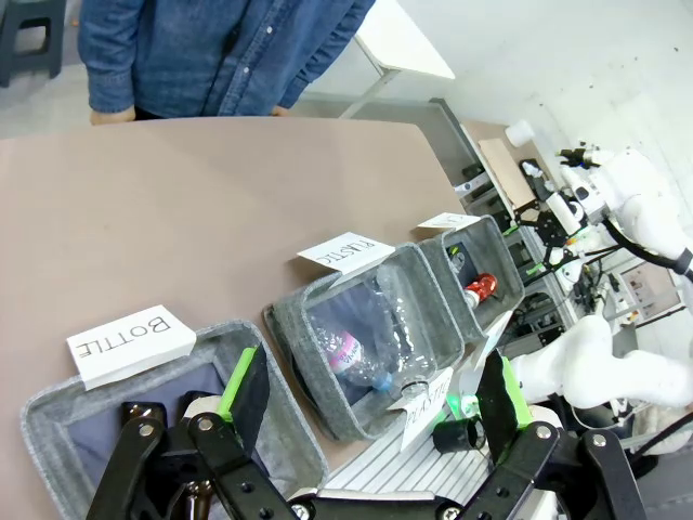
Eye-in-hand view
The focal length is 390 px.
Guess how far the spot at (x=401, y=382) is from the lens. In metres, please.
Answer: 0.642 m.
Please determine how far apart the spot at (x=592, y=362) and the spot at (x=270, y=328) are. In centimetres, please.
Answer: 65.8 cm.
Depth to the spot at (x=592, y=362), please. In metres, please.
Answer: 0.702 m.
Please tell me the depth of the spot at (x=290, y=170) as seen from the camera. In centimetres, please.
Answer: 69.5 cm.
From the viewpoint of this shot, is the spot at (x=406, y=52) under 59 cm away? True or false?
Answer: False.
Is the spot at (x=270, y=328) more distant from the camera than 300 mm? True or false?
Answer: True.
